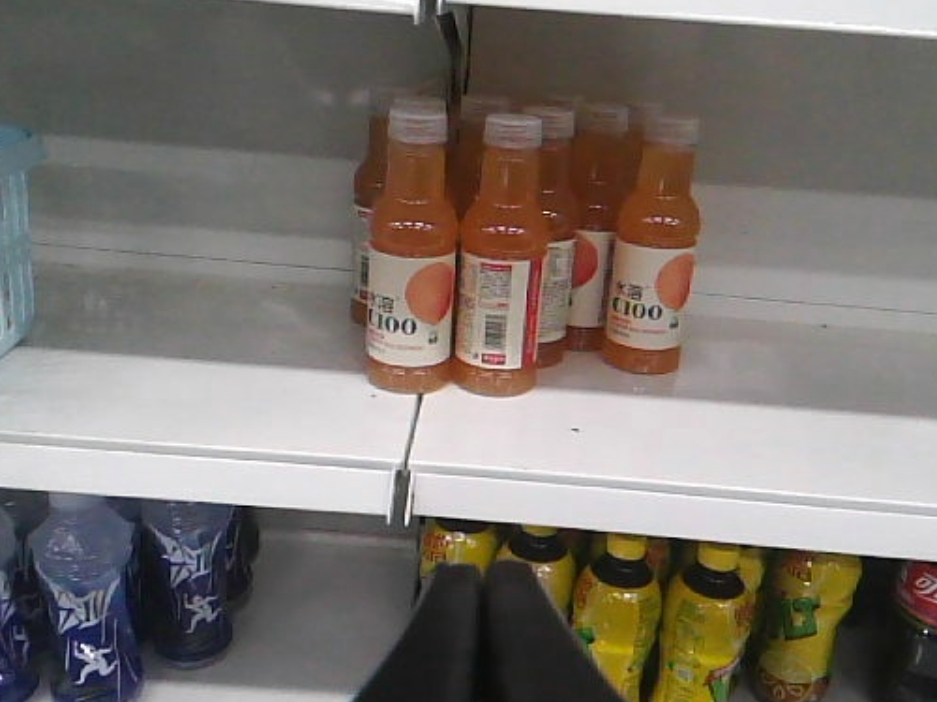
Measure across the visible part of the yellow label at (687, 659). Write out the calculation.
True size ≈ 5.4 cm
Edges: (662, 654), (733, 669)
Size in the image = √((733 − 662)² + (669 − 654)²) = 73 px
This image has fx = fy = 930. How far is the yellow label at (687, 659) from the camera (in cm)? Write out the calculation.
Depth = focal length × true size / size in the image = 930 × 5.4 / 73 = 68.8 cm
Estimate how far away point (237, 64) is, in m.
0.818
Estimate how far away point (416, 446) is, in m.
0.608
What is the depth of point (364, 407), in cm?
65.7
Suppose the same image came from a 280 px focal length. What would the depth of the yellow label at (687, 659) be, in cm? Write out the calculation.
Depth = focal length × true size / size in the image = 280 × 5.4 / 73 = 20.7 cm
